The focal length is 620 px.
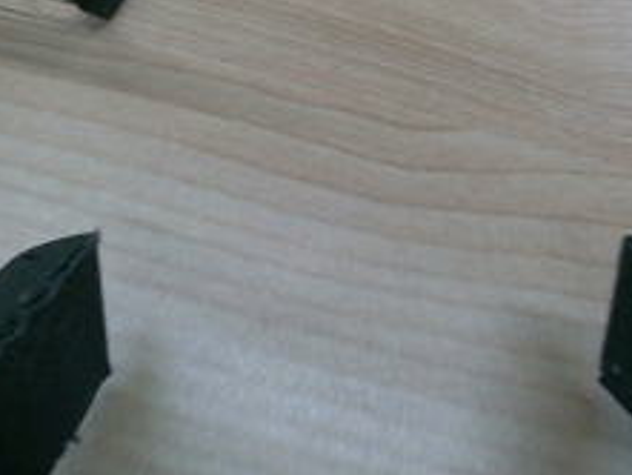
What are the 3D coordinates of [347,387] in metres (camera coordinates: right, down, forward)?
(0.005, 0.026, 0.108)

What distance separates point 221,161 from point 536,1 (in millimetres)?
86

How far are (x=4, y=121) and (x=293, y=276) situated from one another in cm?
7.1

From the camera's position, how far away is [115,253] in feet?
0.386

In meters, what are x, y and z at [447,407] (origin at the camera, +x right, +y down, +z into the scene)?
(0.022, 0.029, 0.107)

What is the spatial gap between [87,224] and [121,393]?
34 millimetres

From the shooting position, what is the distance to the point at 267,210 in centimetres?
12.2

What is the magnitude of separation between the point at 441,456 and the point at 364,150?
2.40 inches

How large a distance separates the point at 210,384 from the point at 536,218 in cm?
7.0

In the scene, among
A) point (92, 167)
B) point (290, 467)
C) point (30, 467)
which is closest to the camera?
point (30, 467)

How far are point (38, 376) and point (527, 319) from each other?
0.083 metres

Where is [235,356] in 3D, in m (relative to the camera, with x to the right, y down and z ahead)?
(-0.014, 0.021, 0.110)

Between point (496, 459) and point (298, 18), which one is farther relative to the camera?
point (298, 18)

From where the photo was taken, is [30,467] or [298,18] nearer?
[30,467]

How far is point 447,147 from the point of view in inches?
5.13

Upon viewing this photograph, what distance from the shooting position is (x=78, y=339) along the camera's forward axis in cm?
8.1

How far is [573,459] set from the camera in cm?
10.4

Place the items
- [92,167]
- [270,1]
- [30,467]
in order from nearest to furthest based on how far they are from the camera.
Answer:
[30,467]
[92,167]
[270,1]

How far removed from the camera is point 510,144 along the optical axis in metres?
0.131

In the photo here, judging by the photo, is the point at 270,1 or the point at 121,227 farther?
the point at 270,1

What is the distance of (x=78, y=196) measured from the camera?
0.402ft

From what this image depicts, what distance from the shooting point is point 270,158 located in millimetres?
128

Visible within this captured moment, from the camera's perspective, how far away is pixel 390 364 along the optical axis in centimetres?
11.0
